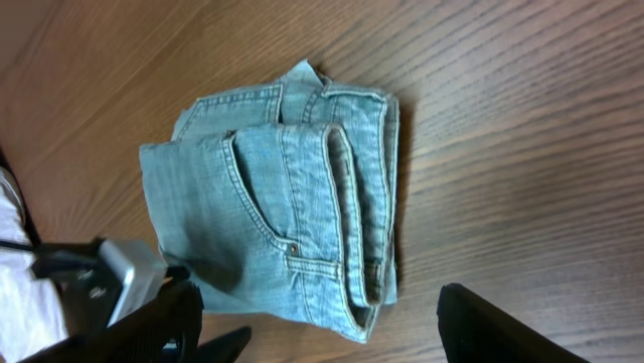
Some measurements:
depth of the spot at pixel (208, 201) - 28.7 cm
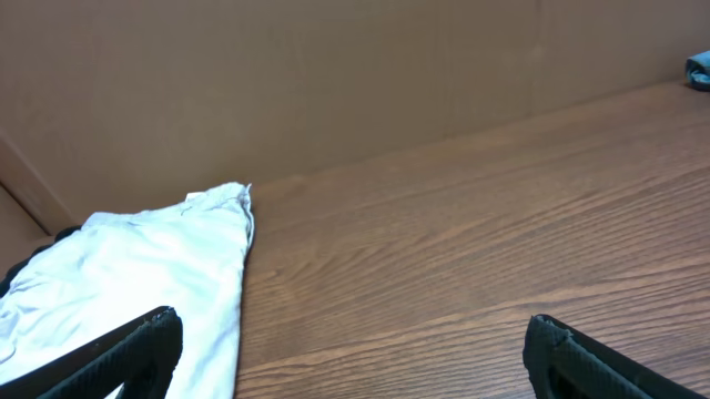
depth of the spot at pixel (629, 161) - 44.0 cm
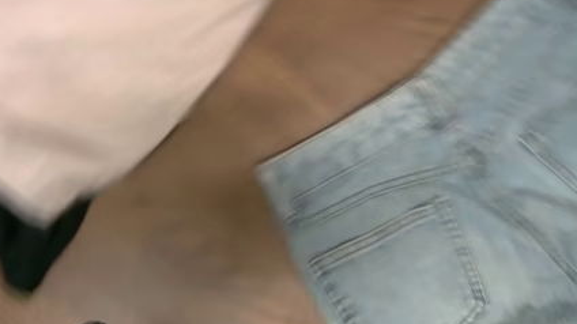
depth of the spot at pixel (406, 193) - 38.1 cm
